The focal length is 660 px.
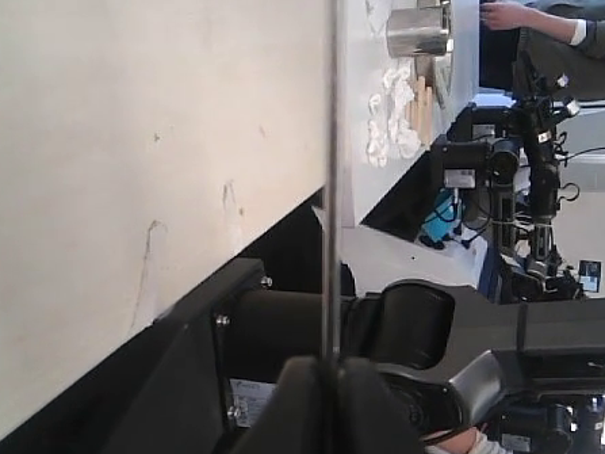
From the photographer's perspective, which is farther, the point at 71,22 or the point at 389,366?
the point at 389,366

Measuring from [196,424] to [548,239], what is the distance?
129.1cm

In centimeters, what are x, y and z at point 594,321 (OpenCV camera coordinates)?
(17.5, 5.7, 39.5)

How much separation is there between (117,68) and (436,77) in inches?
37.22

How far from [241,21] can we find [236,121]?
8.3 centimetres

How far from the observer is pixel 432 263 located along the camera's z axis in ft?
5.58

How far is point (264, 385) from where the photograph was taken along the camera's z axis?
0.45 m

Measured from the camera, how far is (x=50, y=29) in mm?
335

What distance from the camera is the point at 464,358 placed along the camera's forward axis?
0.39 m

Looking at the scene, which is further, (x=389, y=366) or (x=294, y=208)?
(x=294, y=208)

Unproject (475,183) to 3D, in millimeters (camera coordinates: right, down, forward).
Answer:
(393, -98, 1501)

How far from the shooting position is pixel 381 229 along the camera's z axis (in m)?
1.74

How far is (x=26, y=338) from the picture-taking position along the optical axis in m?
0.32

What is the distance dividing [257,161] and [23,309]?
289 millimetres

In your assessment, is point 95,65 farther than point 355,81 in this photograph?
No

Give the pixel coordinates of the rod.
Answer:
[334, 138]

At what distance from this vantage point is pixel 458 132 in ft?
6.64

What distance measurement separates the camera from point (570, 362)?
386 mm
